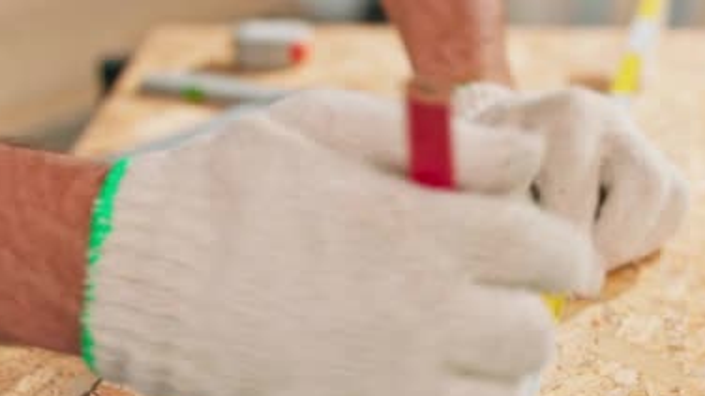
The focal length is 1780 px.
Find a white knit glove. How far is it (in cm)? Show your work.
Location: (336, 284)
Opposite edges: (96, 261), (595, 291)
Size in pixels = sqrt((595 - 96)**2 + (291 - 261)**2) = 500 px
Real size ~ 18.1 cm
Depth = focal length * real size / size in pixels = 1780 * 18.1 / 500 = 64.4 cm
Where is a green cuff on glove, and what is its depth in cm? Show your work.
Location: (96, 250)
Opposite edges: (85, 363), (115, 162)
Size in pixels = sqrt((115 - 85)**2 + (363 - 162)**2) = 203 px
Real size ~ 7.6 cm
Depth = focal length * real size / size in pixels = 1780 * 7.6 / 203 = 66.6 cm
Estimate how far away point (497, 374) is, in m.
0.642
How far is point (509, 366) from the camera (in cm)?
63.9
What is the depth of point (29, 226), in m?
0.683
